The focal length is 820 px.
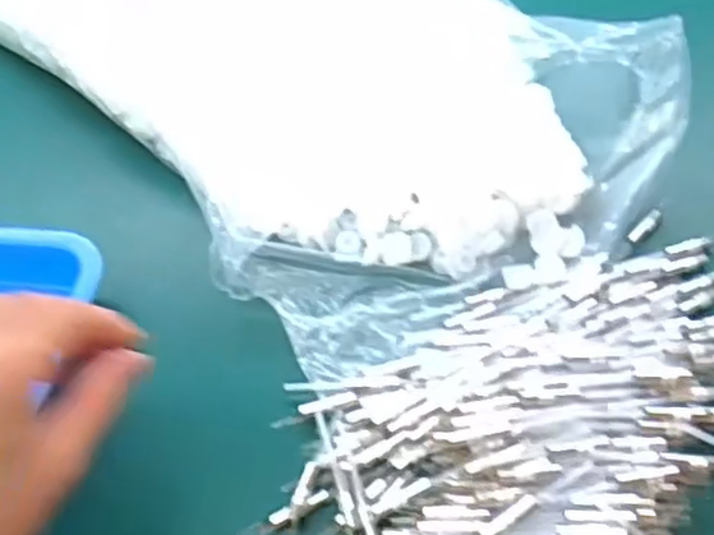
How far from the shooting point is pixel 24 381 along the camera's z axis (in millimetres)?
316

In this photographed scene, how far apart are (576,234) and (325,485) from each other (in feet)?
0.652

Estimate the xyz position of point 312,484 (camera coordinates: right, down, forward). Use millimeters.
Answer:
(-21, 103, 389)

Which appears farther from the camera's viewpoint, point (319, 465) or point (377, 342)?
point (377, 342)

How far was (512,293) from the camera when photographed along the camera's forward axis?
446 mm

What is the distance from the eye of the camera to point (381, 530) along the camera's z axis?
0.371 m

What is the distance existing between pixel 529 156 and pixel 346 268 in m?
0.131

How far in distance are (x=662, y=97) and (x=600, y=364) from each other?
175 millimetres

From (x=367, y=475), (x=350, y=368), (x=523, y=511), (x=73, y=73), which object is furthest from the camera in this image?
(x=73, y=73)

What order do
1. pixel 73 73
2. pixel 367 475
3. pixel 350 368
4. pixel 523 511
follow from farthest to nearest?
1. pixel 73 73
2. pixel 350 368
3. pixel 367 475
4. pixel 523 511

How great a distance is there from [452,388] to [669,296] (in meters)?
0.129

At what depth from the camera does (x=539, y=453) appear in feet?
1.204

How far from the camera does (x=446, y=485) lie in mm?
370

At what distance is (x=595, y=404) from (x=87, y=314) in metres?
0.230

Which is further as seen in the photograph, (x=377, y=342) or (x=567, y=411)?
(x=377, y=342)

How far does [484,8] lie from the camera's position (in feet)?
1.787

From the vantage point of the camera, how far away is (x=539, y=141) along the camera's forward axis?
0.499 m

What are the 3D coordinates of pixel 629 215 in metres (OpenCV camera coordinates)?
(0.156, -0.030, 0.462)

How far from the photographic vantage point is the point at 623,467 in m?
0.362

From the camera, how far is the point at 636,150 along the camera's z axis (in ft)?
1.552

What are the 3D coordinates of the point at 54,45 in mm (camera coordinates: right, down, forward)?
(-205, -150, 566)

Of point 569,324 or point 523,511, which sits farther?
point 569,324
